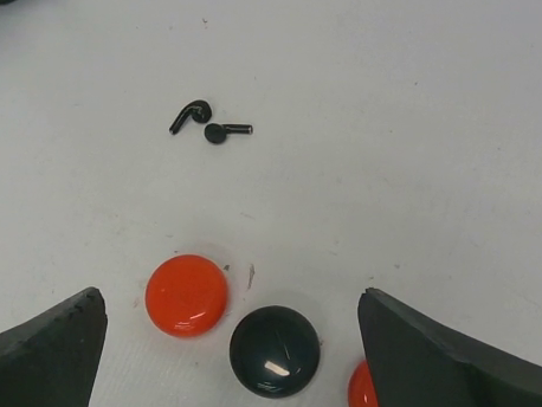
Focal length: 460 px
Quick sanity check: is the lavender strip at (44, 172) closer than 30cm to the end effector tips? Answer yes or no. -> can't see any lavender strip
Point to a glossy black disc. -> (276, 350)
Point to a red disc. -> (187, 295)
